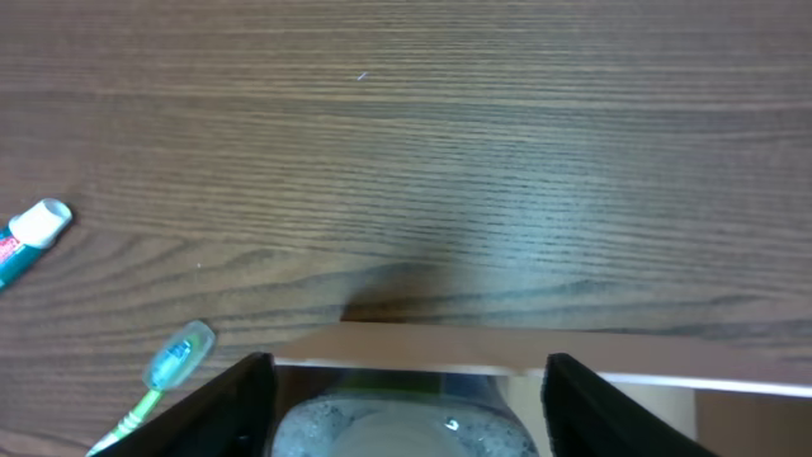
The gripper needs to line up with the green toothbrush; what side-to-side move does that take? 11.9 cm left.
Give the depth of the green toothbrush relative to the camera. 21.9 cm.
